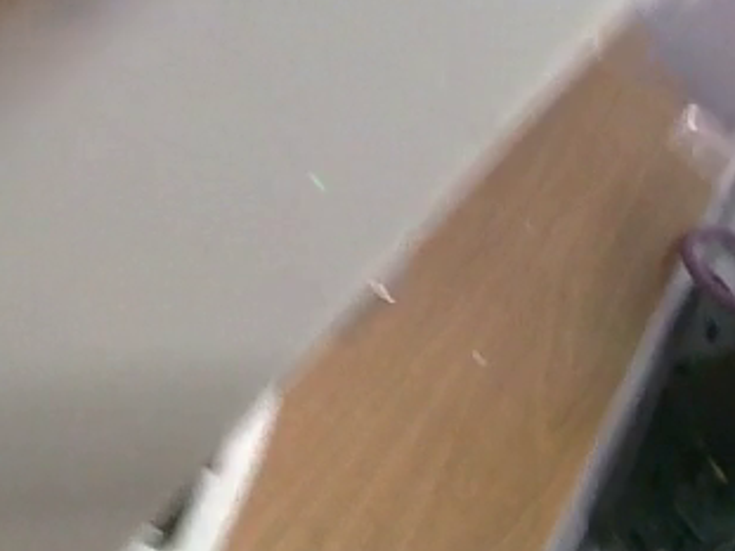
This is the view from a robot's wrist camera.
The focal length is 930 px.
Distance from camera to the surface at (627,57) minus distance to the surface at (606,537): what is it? 0.211 m
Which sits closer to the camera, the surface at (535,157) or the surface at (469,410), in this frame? the surface at (469,410)
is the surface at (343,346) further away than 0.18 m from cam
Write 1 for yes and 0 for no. 1
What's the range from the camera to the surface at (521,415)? 0.347 m
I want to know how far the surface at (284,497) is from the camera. 0.264 m
